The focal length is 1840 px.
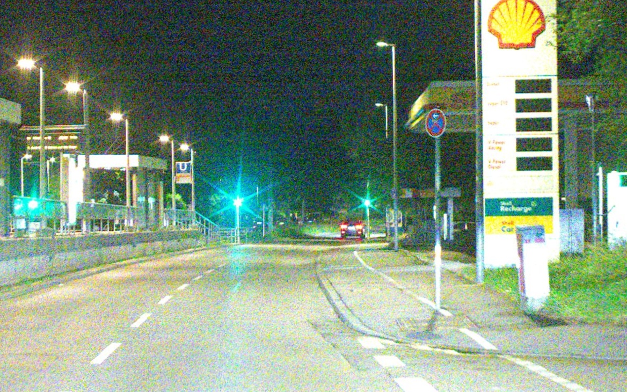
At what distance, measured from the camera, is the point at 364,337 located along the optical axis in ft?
74.9

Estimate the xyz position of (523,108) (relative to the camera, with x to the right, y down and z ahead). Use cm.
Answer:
(440, -181, 3875)

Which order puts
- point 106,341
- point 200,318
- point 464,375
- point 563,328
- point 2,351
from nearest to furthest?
point 464,375 → point 2,351 → point 106,341 → point 563,328 → point 200,318

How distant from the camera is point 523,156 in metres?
38.8

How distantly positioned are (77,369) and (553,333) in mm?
7066

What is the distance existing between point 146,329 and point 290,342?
2.55 meters

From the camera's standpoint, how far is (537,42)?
38.7m

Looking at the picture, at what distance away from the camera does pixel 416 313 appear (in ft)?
84.3

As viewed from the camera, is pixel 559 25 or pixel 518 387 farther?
pixel 559 25

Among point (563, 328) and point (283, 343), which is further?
point (563, 328)

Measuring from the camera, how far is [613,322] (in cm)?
2316

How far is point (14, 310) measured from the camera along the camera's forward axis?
88.6ft

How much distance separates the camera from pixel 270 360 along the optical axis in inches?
746

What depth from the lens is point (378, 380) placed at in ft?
55.1

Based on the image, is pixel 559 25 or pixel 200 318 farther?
pixel 559 25

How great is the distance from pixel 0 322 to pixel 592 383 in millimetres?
10205

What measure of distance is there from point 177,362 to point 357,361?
198cm

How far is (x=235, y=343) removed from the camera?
2095 centimetres

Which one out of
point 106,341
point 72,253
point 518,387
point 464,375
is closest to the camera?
point 518,387

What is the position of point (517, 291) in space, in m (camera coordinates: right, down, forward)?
(3.24, 1.52, 29.35)

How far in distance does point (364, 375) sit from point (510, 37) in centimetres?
2225

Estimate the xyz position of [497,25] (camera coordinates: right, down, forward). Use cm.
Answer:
(385, -353, 3864)

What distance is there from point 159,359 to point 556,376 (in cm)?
419
